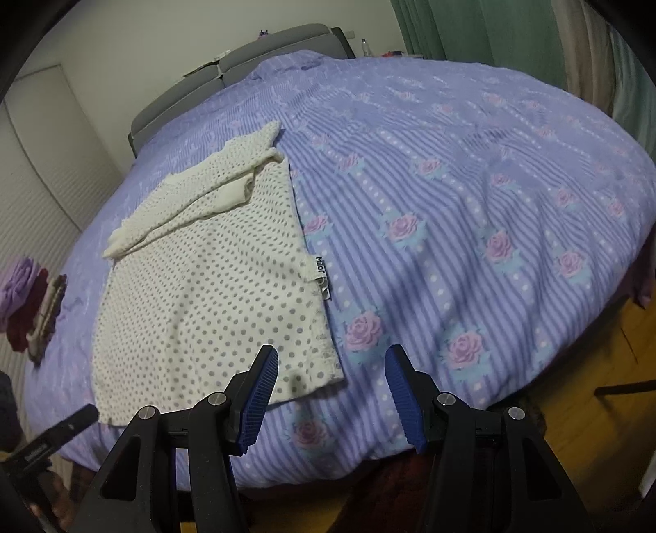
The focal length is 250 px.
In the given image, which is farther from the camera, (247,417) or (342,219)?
(342,219)

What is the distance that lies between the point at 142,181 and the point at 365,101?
0.528m

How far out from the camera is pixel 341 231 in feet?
0.548

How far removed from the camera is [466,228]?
14.0 centimetres

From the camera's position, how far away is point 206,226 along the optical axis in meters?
0.223

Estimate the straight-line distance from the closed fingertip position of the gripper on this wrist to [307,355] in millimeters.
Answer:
18

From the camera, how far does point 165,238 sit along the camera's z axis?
239mm

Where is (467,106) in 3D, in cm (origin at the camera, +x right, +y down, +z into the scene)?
(17.0, -21.9, 22.2)

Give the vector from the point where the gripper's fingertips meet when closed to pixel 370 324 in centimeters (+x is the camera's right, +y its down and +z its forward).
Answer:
(2.1, -1.4, 0.8)

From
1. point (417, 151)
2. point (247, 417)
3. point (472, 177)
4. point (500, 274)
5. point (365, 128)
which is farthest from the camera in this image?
point (365, 128)

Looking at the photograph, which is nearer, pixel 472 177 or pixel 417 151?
pixel 472 177

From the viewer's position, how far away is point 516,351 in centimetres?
11.0

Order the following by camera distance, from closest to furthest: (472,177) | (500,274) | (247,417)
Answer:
(247,417) → (500,274) → (472,177)

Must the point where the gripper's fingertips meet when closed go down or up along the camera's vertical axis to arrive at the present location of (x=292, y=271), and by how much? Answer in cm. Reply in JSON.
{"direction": "up", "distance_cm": 4.4}

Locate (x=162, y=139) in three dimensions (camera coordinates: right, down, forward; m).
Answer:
(-1.038, -0.888, 1.113)

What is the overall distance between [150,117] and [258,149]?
203.7 cm

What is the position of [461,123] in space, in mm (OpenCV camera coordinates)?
(140, -171, 203)

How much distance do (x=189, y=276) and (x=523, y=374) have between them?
250 mm

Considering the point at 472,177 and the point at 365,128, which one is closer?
the point at 472,177

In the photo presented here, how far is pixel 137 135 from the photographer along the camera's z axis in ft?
4.341

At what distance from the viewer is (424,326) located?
13.2cm

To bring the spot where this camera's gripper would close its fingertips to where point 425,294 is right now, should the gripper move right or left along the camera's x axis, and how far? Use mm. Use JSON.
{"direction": "right", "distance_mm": 53}

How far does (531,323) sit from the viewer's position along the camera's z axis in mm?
112

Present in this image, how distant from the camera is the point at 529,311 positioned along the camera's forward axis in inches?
4.46

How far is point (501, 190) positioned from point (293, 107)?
37.5cm

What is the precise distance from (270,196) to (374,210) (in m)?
0.099

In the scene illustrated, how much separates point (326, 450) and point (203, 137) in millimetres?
630
